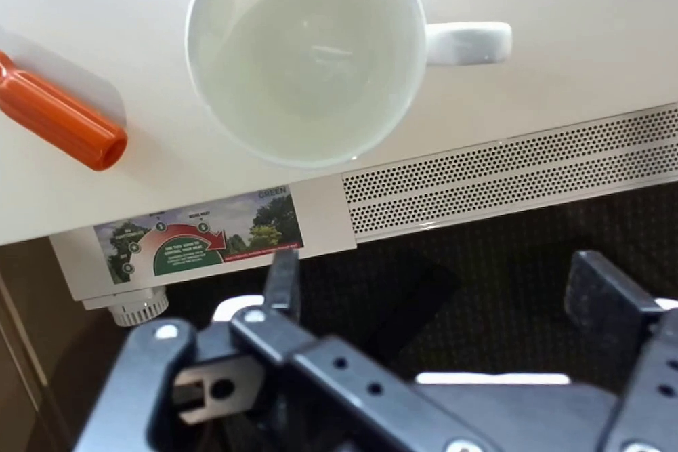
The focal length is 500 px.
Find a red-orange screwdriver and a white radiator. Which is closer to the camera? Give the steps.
Red-orange screwdriver: pixel (49, 113), depth ~ 27.1 cm
White radiator: pixel (560, 167), depth ~ 47.5 cm
Depths: 27.1 < 47.5
Closer to the camera: red-orange screwdriver
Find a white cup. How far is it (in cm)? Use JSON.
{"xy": [309, 66], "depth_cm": 27.9}
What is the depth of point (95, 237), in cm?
49.4
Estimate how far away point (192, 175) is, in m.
0.32
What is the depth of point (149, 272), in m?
0.51
